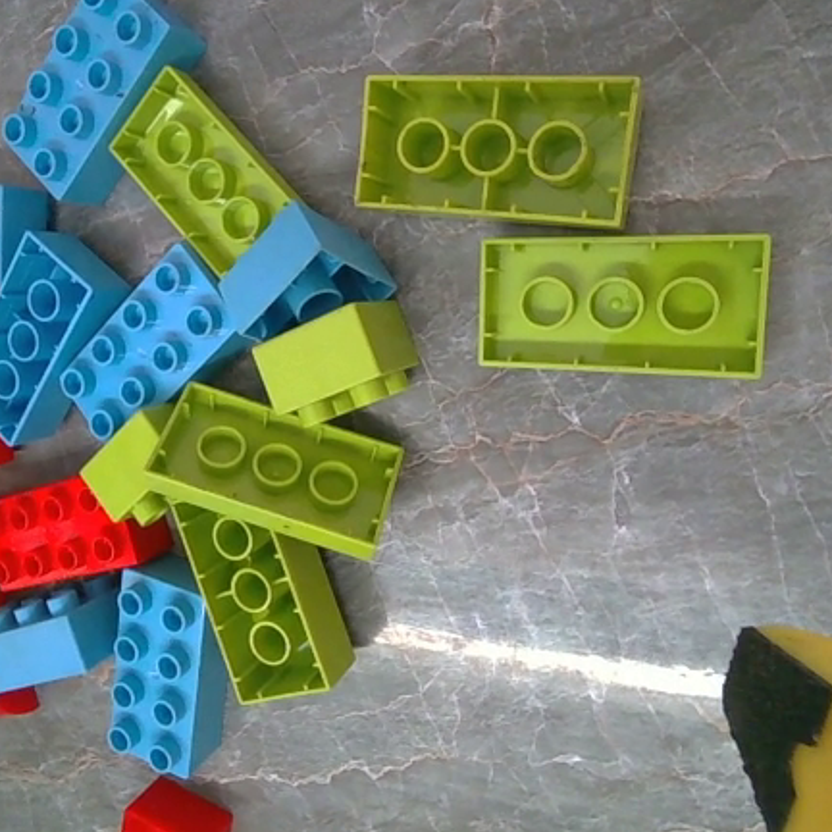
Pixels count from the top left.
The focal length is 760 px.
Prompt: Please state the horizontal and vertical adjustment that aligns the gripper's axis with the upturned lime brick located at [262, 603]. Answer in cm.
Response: 2.7 cm to the left, 8.3 cm down

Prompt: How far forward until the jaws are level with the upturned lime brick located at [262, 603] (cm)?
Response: 10.0 cm

